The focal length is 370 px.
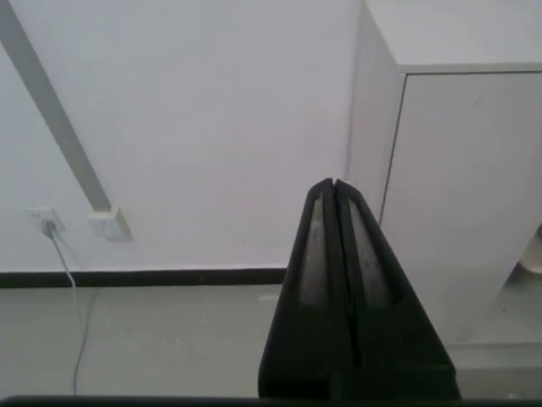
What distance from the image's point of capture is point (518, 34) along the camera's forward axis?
0.39 metres

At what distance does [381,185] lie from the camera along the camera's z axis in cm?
47.4

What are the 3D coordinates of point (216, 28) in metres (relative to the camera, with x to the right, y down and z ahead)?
(-0.089, -0.287, 0.624)

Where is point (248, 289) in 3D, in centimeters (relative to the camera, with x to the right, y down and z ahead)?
(-6.2, 24.8, 107.8)

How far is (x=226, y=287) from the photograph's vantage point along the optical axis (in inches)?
42.90

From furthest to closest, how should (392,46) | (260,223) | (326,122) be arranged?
(260,223) → (326,122) → (392,46)

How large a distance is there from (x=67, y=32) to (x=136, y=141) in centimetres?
21.7

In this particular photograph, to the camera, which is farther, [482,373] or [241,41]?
[482,373]

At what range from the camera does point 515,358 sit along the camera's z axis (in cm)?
87.8

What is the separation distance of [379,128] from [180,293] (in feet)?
2.69

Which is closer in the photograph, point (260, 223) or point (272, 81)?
point (272, 81)

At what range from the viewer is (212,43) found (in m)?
0.64

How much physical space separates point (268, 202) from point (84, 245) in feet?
1.68

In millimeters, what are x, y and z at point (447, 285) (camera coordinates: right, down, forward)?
(308, 143, 621)

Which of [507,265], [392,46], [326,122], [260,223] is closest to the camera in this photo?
[392,46]

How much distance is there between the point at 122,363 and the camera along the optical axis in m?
0.97

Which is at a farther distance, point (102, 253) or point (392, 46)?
point (102, 253)

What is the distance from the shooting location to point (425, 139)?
1.359 feet

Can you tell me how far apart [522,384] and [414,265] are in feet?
1.91

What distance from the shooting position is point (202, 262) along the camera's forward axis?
1.03 m

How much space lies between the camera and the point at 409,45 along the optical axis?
38.9 centimetres

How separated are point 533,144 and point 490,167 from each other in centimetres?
5.3

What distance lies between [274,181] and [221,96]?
0.22 metres
